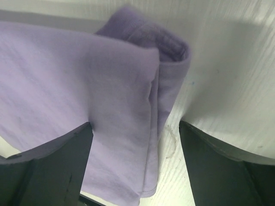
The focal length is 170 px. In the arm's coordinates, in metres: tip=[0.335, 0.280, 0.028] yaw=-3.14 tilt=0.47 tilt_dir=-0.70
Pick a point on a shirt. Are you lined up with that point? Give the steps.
Shirt: pixel (86, 86)
Spot straight below the gripper: (135, 123)
Error right in the image ≈ -0.044 m
Error up in the image ≈ 0.029 m
Image right, in the arm's axes = (cos(yaw), sin(yaw)) = (cos(-3.14), sin(-3.14)) = (-1.000, -0.002)
Image up, in the arm's axes = (-sin(yaw), cos(yaw)) = (0.002, -1.000)
Move = error right × image right + error up × image up = -0.044 × (-1.000, -0.002) + 0.029 × (0.002, -1.000) = (0.044, -0.029) m
New position = tip + move = (0.335, 0.280) + (0.044, -0.029) = (0.379, 0.251) m
Length of the move = √(0.044² + (-0.029)²) = 0.053 m
Lined up (within 0.02 m)? 0.053 ≥ 0.02, so no
